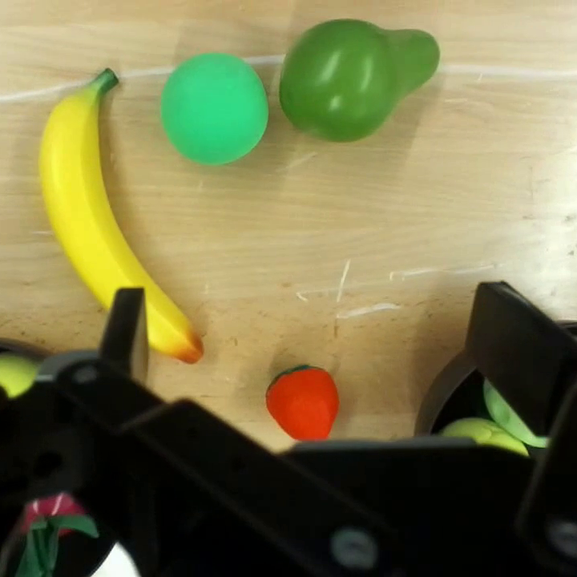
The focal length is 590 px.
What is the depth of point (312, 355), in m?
0.390
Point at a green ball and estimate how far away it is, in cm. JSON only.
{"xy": [214, 109], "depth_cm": 31.1}
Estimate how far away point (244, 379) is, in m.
0.394
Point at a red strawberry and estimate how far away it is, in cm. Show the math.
Position in the image: (304, 403)
Edge pixels: (265, 403), (339, 403)
Apparent span = 339 − 265 = 74 px
Actual span ≈ 4.7 cm
Depth = focal length × actual span / apparent span = 590 × 4.7 / 74 = 37.5 cm
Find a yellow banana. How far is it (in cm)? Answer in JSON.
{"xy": [85, 217], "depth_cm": 34.1}
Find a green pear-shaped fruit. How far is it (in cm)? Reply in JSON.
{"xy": [341, 80], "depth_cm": 29.6}
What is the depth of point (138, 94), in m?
0.372
